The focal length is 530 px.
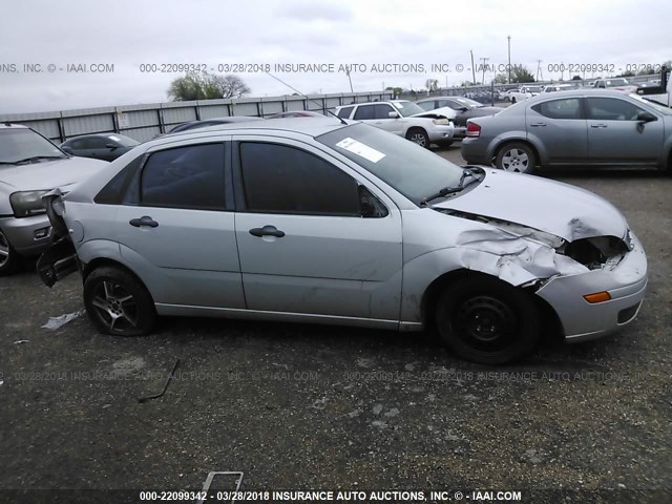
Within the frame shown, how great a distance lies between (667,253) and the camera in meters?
5.02

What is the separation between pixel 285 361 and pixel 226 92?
1469 inches

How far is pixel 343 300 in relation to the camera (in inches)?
137

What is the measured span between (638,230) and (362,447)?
4.62 meters

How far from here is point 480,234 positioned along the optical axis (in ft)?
10.3

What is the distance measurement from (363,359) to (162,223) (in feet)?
5.61

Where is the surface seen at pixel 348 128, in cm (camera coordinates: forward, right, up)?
(408, 9, 94)

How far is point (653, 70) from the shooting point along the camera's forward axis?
44031 mm

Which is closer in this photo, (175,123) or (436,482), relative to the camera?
(436,482)

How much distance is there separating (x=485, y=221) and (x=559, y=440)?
4.23ft

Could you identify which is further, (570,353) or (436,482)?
(570,353)

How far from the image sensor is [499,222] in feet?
10.7

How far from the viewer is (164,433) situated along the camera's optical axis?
2.99 meters

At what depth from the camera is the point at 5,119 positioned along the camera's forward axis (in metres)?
18.1

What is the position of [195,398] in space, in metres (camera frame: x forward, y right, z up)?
(3.30, -0.87, -0.91)

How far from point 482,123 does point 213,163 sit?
6.77 meters

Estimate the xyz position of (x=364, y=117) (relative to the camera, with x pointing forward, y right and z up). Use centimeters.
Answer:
(1594, 86, 403)

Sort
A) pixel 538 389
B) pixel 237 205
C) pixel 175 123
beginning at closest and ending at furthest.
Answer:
pixel 538 389, pixel 237 205, pixel 175 123

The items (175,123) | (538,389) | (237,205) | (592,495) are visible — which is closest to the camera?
(592,495)

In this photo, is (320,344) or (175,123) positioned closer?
(320,344)

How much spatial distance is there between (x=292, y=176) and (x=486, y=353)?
169cm

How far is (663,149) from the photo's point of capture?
27.2 feet

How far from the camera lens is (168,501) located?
2.50 metres
